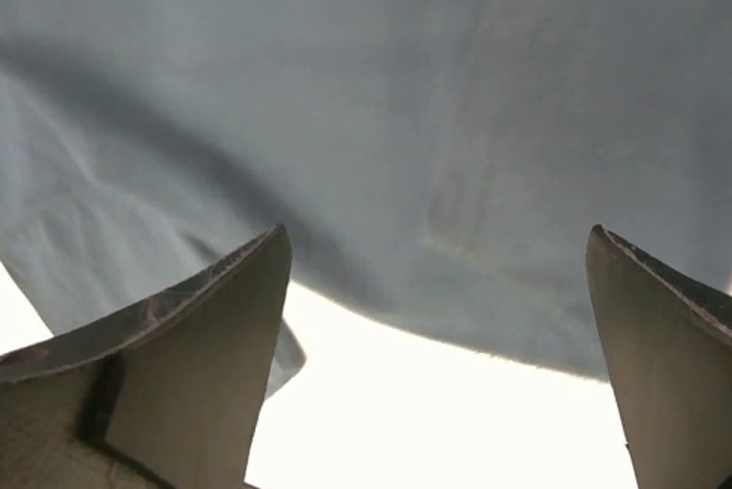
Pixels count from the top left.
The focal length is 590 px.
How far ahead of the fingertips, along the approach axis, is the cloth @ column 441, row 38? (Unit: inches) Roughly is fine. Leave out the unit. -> 4
